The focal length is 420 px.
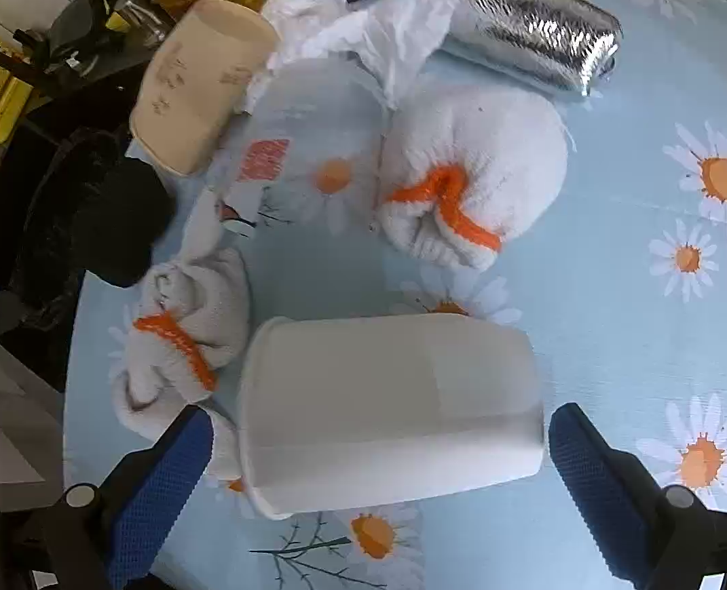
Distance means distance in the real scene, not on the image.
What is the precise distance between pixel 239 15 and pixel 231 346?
0.174 metres

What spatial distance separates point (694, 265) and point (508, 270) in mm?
89

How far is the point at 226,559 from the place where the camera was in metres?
0.182

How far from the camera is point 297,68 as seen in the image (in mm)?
177

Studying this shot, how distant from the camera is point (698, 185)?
0.478ft

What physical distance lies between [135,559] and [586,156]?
21.9 centimetres

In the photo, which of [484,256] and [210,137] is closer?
[484,256]

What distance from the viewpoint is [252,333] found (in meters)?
0.203

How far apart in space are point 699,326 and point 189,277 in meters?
0.230

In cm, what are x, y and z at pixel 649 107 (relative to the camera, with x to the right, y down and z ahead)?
(14.6, -9.7, 16.1)

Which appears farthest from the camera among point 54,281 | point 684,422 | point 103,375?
point 54,281

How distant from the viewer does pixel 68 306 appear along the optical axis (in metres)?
0.340

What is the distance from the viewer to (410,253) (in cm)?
16.9

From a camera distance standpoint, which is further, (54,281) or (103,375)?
(54,281)

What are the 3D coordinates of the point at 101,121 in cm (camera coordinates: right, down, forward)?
(-33.7, -22.1, 42.2)

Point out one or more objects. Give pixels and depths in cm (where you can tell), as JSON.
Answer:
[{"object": "foil-wrapped roll", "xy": [532, 30], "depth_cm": 14.5}, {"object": "white paper cup", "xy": [389, 423]}]

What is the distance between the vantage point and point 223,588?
0.586 feet

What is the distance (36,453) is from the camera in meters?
0.255
